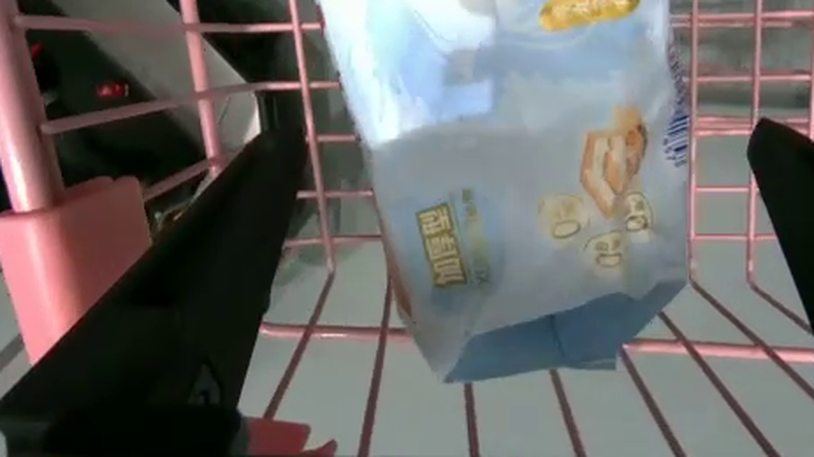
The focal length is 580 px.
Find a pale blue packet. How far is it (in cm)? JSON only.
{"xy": [500, 195], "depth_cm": 12.5}
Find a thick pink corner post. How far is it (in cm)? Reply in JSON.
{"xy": [27, 145], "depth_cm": 12.3}
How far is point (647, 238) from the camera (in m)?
0.13
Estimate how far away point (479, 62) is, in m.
0.12
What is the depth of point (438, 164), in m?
0.12
